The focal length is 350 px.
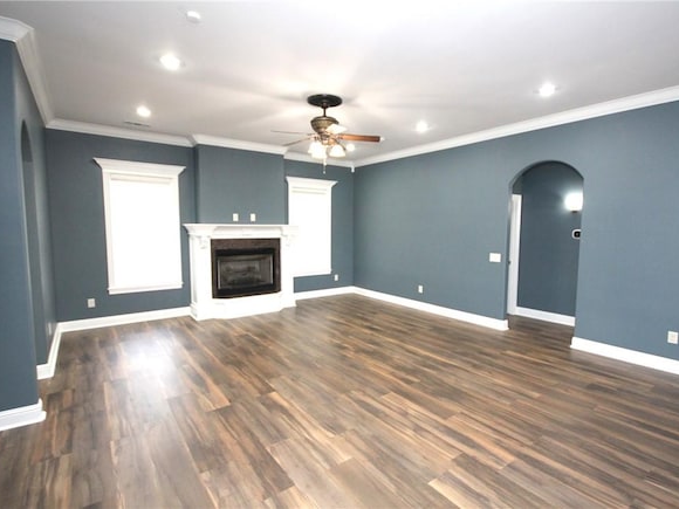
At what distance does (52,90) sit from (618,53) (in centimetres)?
525

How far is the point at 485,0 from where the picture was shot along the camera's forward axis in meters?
2.12

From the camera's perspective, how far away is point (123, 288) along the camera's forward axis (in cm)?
537

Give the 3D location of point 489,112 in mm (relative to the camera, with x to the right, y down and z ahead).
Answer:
(1826, -1720, 4247)

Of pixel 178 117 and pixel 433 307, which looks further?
pixel 433 307

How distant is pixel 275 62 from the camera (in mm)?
2978

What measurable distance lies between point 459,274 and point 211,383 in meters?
4.00

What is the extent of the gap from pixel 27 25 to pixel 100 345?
3455 mm

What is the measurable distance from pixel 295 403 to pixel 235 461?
32.0 inches

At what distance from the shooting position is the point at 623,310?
3918 millimetres

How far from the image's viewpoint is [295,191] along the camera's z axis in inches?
276

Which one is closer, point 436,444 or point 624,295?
point 436,444

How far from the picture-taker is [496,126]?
4.87 metres

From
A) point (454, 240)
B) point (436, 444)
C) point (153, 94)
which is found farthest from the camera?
point (454, 240)

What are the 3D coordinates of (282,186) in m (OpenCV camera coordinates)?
(-1.04, -1.24, 6.48)

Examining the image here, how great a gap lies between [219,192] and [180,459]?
4.32 metres

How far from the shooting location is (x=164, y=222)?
566 centimetres

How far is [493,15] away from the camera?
7.44 ft

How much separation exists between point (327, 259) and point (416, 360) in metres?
3.89

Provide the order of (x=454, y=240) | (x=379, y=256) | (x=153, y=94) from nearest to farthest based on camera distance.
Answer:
(x=153, y=94)
(x=454, y=240)
(x=379, y=256)

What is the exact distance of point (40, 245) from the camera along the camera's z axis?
3.68 m

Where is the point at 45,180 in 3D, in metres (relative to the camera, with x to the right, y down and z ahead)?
(-3.74, -0.94, 4.54)

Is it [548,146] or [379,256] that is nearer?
[548,146]
